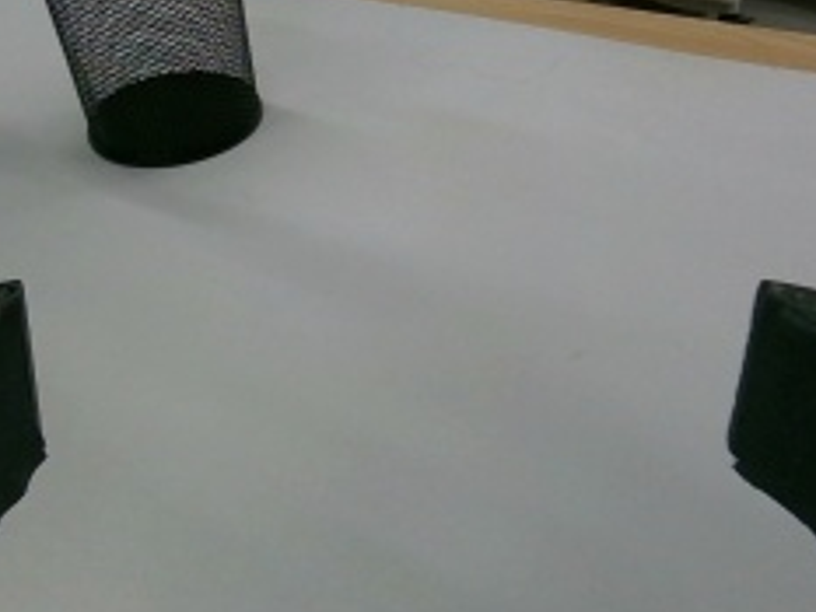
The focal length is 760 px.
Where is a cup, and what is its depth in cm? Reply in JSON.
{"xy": [141, 15], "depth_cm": 29.4}
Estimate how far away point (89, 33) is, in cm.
29.8
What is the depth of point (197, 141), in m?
0.330
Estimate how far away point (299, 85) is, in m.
0.382
